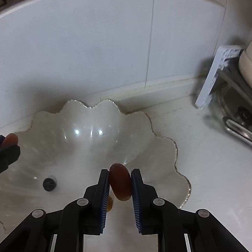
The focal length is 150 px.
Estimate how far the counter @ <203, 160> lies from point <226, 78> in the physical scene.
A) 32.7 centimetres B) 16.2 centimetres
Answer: B
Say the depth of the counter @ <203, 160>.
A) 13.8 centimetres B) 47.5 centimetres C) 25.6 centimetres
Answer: C
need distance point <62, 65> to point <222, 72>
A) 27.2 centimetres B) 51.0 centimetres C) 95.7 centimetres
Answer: A
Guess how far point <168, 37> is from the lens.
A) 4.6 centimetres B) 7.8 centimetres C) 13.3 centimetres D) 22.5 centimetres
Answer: D
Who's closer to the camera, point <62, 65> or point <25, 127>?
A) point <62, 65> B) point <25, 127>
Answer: A
